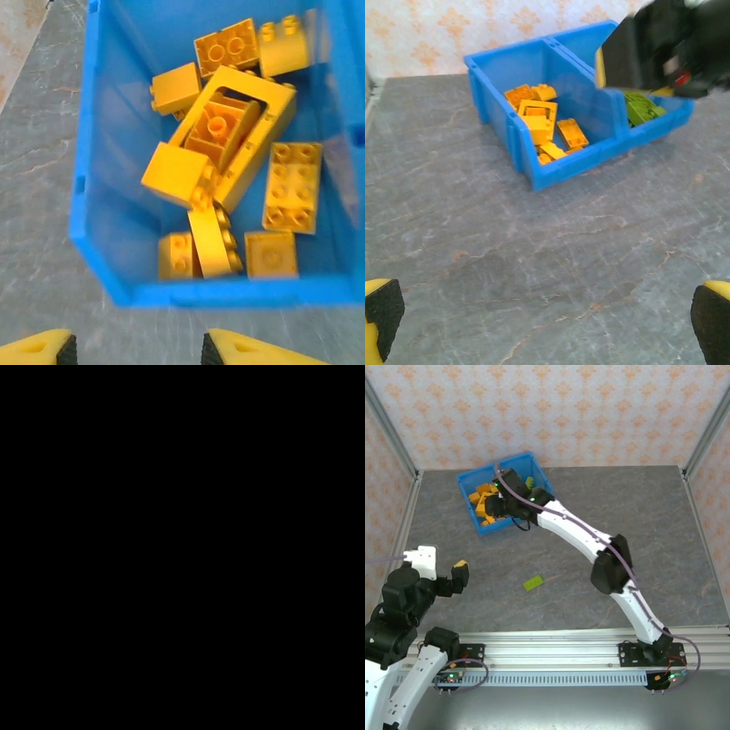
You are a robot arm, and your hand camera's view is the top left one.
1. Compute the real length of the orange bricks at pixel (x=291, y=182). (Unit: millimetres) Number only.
63
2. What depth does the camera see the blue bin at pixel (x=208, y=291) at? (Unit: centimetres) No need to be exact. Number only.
21
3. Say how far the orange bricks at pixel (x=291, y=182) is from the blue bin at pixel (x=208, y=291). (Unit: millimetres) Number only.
98
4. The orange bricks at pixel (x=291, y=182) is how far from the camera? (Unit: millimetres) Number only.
244
